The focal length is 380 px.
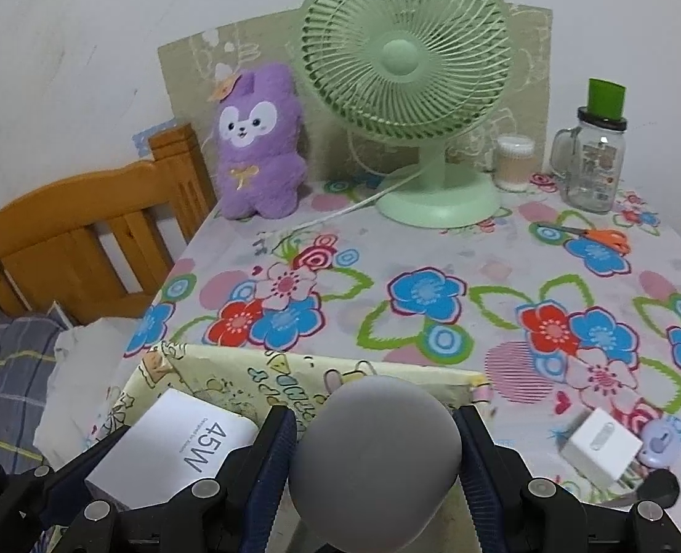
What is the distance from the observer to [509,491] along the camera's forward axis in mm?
68

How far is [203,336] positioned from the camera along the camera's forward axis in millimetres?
357

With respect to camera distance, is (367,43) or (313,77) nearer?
(367,43)

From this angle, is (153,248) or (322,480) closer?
(322,480)

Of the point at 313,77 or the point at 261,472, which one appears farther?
the point at 313,77

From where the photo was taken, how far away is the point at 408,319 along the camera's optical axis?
0.332 meters

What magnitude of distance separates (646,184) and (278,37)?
68.4 cm

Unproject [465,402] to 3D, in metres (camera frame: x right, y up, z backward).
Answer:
(0.060, -0.060, -0.168)

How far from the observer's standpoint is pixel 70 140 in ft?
1.830

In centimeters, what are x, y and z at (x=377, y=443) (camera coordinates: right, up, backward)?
(0.9, -4.4, -9.3)

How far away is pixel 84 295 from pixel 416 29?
33.48 inches

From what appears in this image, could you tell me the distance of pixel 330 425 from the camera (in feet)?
0.330

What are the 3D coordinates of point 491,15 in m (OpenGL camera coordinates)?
(0.127, 0.241, -0.263)

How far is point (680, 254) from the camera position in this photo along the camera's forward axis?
13.75 inches

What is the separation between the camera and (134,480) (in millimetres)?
99

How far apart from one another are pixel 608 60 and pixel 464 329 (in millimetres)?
518

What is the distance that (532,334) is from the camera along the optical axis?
29.4 cm

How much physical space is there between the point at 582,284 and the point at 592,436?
0.194 metres

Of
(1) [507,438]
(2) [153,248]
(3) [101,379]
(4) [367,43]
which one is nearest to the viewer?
(1) [507,438]

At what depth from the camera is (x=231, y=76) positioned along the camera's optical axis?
19.57 inches

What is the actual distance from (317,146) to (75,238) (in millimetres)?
537

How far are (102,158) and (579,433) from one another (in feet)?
2.593

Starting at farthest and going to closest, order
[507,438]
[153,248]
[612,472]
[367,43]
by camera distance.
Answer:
1. [153,248]
2. [367,43]
3. [507,438]
4. [612,472]
